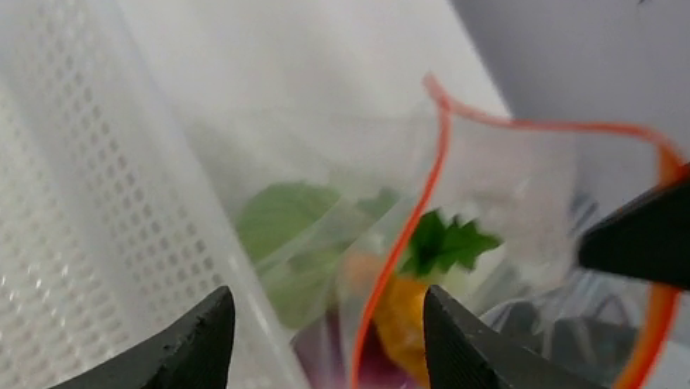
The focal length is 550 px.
Could you work out how far sideways the hand must move to line up with the perforated tray at pixel <19, 172>?

Left: 18.3 centimeters.

How far ahead of your fingertips is the perforated tray at pixel <19, 172>, counting only the way the gripper faces?

15.0 centimeters.

